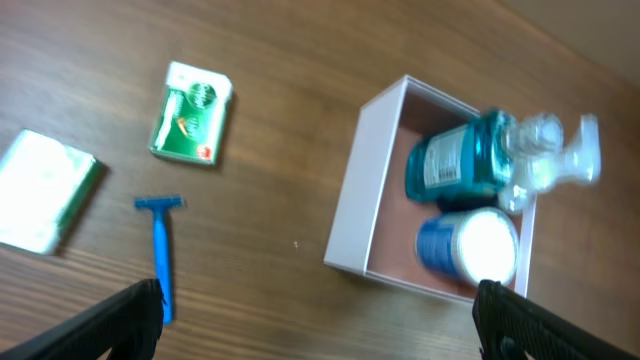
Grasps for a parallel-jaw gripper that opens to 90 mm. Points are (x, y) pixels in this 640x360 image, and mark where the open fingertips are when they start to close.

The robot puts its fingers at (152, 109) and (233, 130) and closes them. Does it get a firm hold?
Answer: Yes

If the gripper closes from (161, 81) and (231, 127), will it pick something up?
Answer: Yes

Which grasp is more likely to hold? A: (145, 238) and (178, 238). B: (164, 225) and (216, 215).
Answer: A

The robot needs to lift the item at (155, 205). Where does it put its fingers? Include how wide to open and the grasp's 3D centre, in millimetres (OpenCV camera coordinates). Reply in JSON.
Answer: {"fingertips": [[140, 238], [183, 241]], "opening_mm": 36, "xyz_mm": [-146, 55, 298]}

